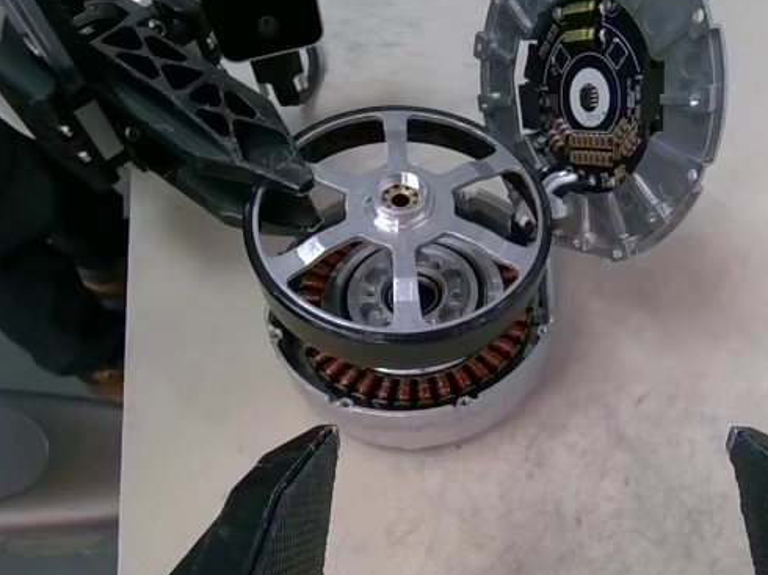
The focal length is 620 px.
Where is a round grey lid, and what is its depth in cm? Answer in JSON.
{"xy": [10, 442], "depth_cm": 30.4}
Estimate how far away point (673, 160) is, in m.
0.14
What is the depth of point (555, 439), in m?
0.19
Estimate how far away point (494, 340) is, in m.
0.17
